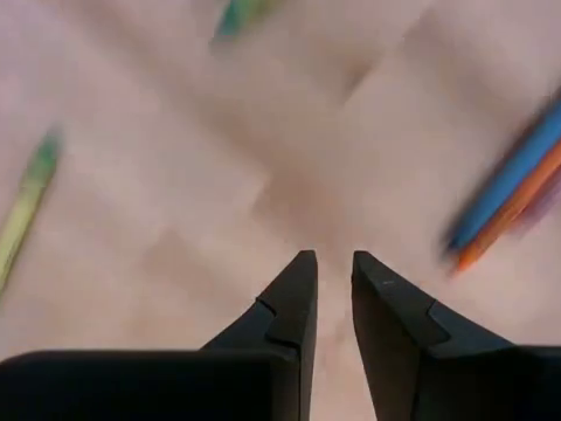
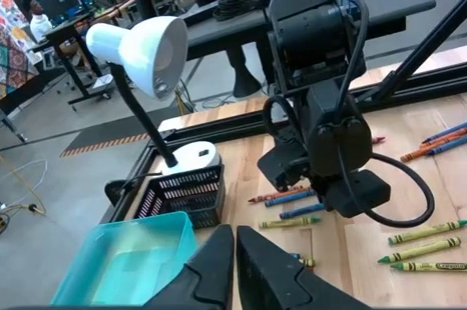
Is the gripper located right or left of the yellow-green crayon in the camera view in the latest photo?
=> left
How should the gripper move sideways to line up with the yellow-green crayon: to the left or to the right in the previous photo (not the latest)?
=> left
